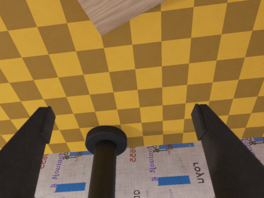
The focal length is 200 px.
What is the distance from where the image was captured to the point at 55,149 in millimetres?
468

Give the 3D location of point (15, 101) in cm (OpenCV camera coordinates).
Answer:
(-21.5, 0.5, 37.0)

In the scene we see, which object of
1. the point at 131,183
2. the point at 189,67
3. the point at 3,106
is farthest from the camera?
the point at 131,183

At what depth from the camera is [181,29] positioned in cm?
28.8

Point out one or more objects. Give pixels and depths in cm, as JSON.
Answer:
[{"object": "block", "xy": [119, 0], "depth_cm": 21.7}]

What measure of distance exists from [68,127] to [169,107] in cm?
21.1

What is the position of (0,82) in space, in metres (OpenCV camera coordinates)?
(-0.225, -0.028, 0.341)

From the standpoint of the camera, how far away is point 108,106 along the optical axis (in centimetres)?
38.4

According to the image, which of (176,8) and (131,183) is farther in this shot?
(131,183)

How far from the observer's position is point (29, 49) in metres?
0.303

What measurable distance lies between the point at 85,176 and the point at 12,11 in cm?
50.1

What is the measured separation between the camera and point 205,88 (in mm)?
360

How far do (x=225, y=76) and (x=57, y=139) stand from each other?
362mm

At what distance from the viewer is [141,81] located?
13.67 inches

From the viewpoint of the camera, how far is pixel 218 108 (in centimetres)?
39.3

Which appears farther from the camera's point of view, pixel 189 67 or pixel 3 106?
pixel 3 106

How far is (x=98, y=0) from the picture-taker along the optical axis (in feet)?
0.711

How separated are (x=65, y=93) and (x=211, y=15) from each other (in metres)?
0.264
